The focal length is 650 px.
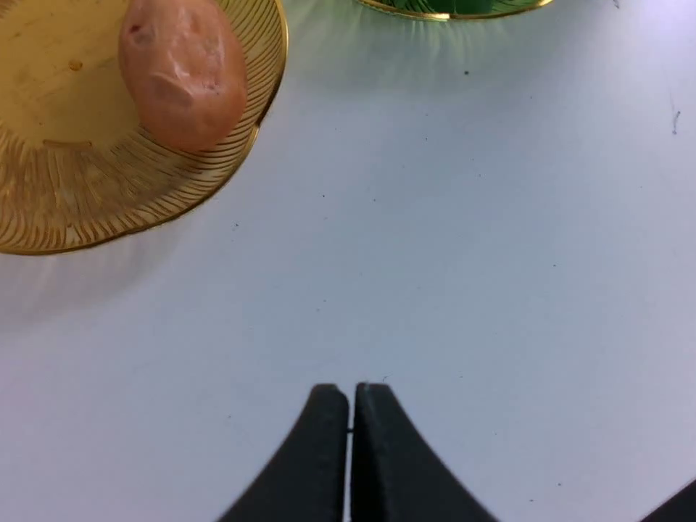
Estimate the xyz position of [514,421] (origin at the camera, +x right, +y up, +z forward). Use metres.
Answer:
(0.095, -0.092, 0.374)

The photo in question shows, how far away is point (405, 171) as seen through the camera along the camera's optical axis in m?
0.40

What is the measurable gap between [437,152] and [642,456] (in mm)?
214

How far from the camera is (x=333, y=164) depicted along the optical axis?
0.40m

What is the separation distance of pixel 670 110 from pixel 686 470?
0.23 m

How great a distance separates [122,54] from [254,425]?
0.21 metres

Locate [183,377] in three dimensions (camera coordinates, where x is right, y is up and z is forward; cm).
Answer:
(-9.2, -6.5, 36.5)

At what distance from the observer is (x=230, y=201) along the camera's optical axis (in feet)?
1.28

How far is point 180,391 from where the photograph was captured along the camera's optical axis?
36.3 centimetres

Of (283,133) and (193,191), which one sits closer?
(193,191)

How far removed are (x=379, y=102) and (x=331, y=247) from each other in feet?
0.33

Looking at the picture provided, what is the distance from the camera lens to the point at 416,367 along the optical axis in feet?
1.23

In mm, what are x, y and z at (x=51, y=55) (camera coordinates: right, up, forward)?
(-178, 124, 394)

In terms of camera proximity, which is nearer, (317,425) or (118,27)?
(317,425)

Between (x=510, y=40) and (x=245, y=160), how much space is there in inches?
7.53

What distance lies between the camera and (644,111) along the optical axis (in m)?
0.43

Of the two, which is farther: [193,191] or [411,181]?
[411,181]

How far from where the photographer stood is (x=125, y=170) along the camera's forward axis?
1.244 ft

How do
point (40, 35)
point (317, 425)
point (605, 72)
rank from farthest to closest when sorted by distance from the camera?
point (605, 72) → point (40, 35) → point (317, 425)

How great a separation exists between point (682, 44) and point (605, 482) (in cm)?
29.2

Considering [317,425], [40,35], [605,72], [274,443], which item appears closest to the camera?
[317,425]

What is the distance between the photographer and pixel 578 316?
0.39 meters

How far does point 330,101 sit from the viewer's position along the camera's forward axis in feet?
1.35
